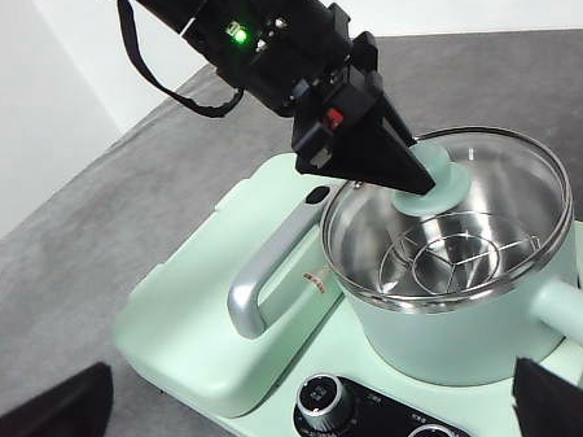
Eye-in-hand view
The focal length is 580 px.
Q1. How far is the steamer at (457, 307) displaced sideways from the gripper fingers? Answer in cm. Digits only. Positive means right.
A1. +8

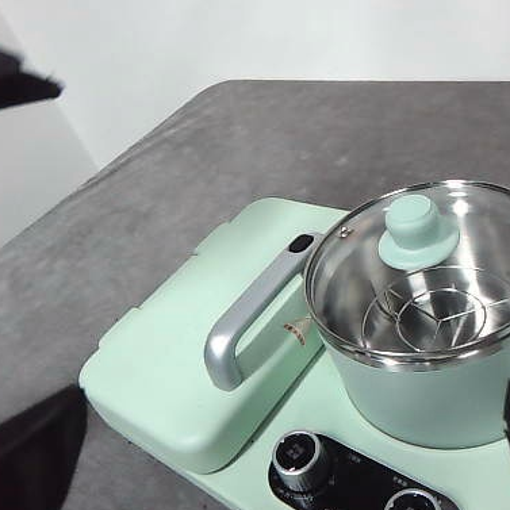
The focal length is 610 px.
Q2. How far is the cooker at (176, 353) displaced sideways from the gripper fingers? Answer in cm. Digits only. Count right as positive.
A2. -9

